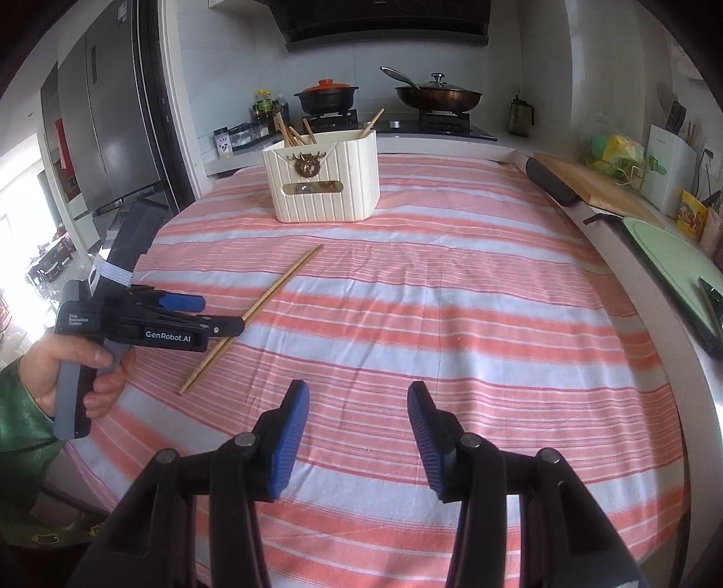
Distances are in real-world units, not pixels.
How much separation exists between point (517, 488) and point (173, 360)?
29.6 centimetres

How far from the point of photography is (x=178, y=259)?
1.279 feet

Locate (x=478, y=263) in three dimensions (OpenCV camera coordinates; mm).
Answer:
(144, -59, 304)

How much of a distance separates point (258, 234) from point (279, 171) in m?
0.11

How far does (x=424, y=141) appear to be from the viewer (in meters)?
0.66

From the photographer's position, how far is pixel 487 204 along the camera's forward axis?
0.42 m

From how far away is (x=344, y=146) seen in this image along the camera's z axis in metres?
0.32

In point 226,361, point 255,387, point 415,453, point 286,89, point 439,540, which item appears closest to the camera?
point 439,540

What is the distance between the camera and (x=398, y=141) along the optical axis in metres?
0.67

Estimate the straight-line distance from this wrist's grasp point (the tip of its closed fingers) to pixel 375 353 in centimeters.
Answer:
10.1

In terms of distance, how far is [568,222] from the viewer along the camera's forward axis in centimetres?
37.9

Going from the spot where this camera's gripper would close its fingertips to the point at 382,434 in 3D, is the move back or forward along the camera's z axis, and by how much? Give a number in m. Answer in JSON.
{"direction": "forward", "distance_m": 0.048}

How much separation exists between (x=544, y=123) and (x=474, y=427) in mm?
1160

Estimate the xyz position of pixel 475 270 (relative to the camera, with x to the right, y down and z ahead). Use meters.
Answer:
(0.135, -0.048, 0.294)

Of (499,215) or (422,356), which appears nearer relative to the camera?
(422,356)

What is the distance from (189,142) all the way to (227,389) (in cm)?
93.5

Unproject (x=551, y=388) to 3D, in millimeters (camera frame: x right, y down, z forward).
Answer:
(160, 62, 181)

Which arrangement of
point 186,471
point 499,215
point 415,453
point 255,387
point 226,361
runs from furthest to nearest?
1. point 499,215
2. point 226,361
3. point 255,387
4. point 415,453
5. point 186,471

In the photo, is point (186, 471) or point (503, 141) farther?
point (503, 141)

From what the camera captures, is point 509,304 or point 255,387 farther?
point 509,304

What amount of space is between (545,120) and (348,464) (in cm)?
123.3

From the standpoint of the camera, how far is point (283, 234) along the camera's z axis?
394 millimetres

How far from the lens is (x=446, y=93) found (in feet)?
2.18

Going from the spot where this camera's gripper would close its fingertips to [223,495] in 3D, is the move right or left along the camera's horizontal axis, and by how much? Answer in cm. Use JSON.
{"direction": "left", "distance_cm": 3.4}

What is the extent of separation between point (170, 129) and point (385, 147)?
737 mm

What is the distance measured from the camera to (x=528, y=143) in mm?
729

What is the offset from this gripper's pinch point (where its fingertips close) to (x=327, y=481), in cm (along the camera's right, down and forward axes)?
(-2.0, 7.2, 2.5)
